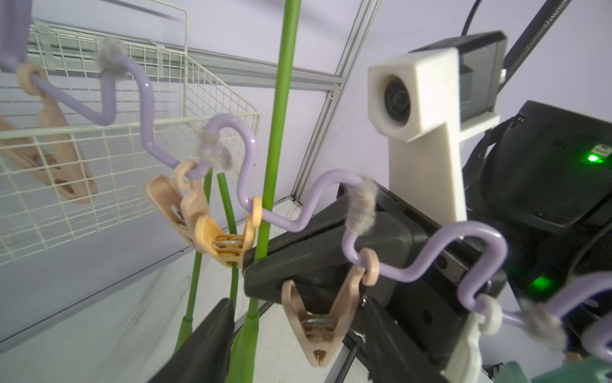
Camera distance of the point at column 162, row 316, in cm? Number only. 39.4
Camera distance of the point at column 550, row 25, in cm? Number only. 19.1
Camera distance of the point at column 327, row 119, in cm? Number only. 65.6
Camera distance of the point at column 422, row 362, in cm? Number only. 6.2
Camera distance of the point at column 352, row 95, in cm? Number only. 60.3
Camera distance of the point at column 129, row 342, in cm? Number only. 35.3
